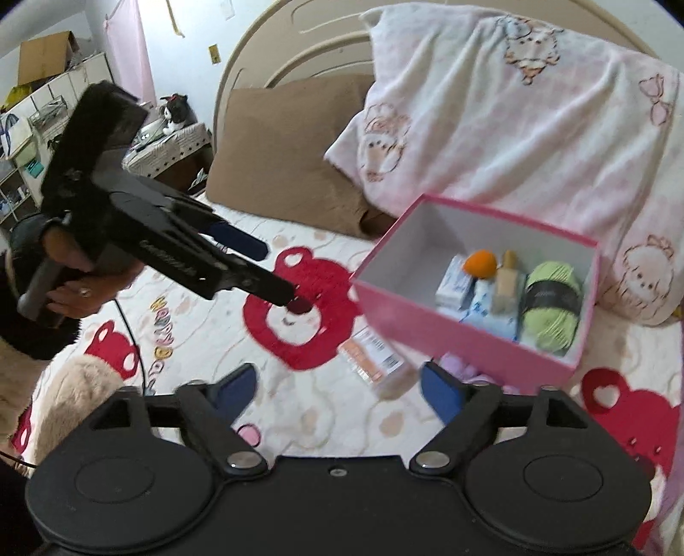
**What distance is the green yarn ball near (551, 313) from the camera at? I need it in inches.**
about 12.8 in

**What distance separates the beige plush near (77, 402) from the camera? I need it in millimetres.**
about 300 mm

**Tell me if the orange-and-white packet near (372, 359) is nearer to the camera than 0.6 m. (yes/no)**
yes

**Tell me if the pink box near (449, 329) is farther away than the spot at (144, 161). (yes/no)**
no

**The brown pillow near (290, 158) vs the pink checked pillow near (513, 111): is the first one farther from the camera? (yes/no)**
yes

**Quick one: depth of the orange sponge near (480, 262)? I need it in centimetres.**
about 42.3 cm

